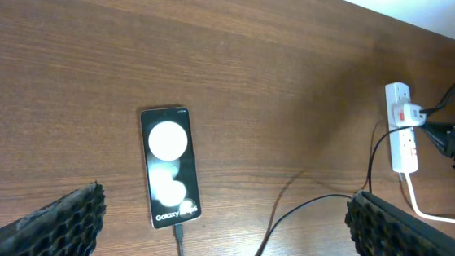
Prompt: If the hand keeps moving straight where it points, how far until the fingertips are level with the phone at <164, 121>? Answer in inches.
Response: ~10.7 in

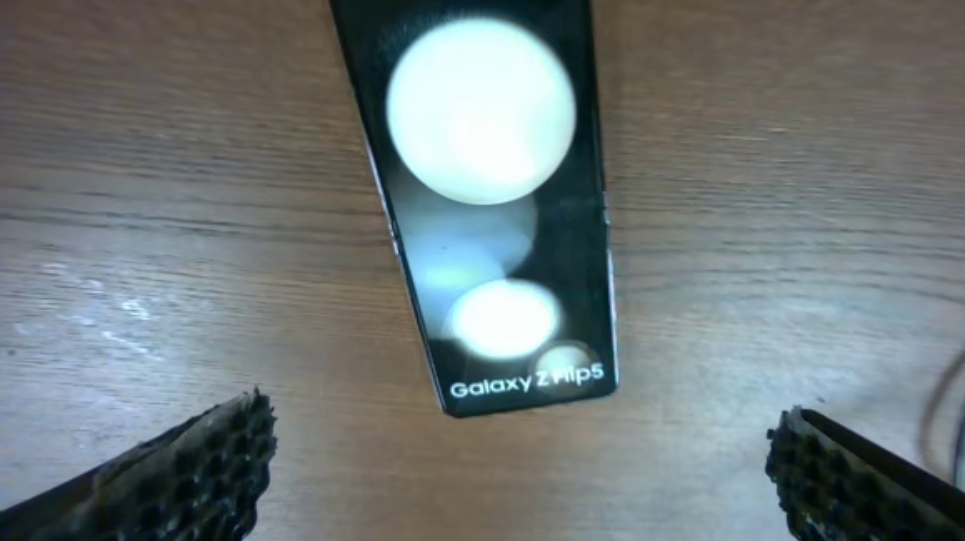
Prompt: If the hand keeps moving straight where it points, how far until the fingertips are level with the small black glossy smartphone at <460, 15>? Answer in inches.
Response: ~3.4 in

